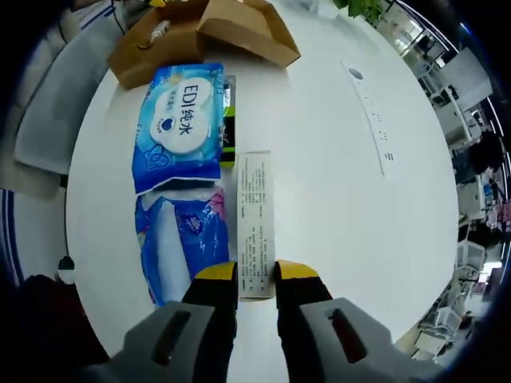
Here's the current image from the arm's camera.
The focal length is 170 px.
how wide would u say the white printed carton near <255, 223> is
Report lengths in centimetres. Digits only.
2.6
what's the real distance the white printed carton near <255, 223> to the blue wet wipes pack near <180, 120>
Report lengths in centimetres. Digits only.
13.9
